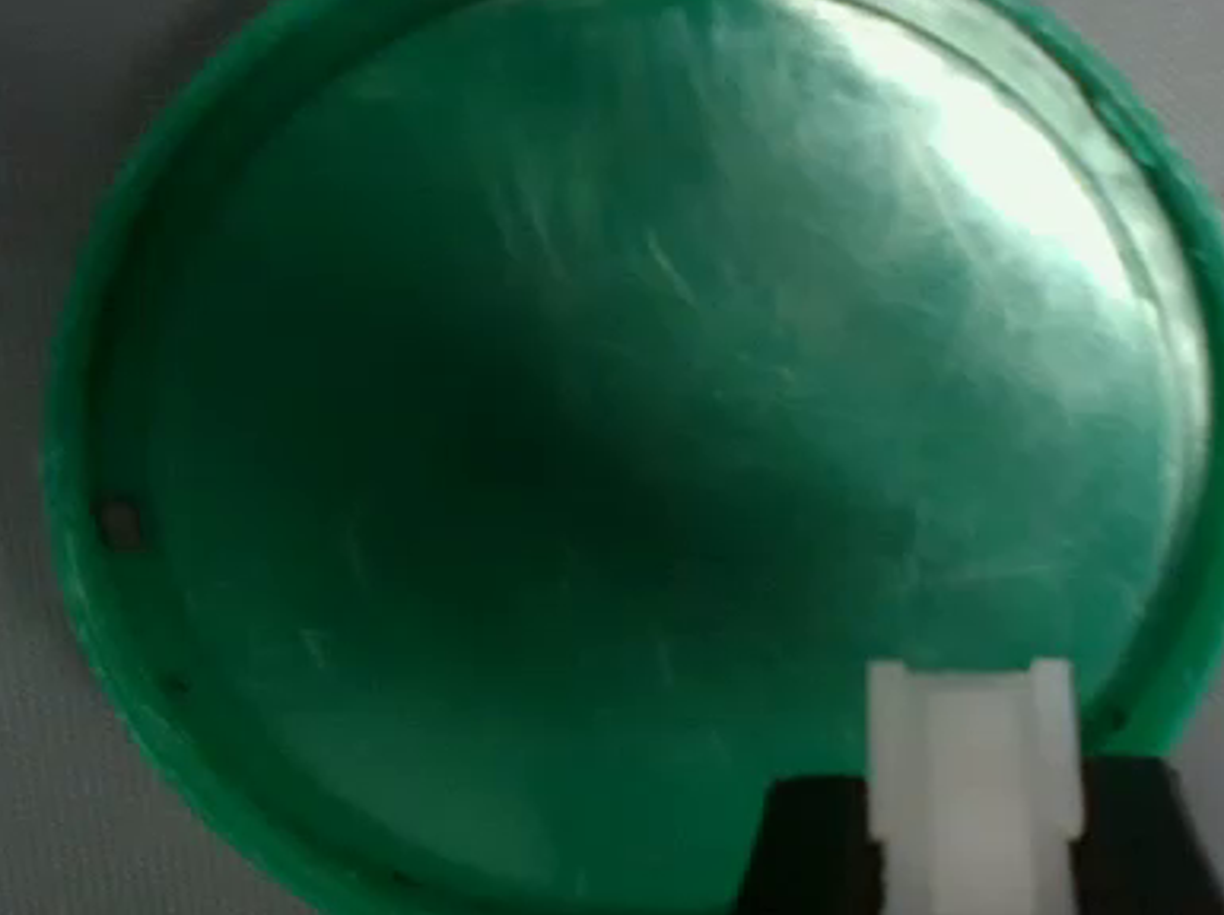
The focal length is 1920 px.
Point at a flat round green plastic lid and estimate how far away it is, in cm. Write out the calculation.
Location: (656, 417)
Edges: (102, 687), (1169, 143)
Size in pixels = √((1169 - 102)² + (687 - 143)²) = 1198 px
Real size ≈ 8.7 cm
Distance = focal length · real size / size in pixels = 1920 · 8.7 / 1198 = 13.9 cm
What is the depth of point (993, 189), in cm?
14.0
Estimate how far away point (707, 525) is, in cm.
14.7
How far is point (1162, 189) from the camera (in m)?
0.142
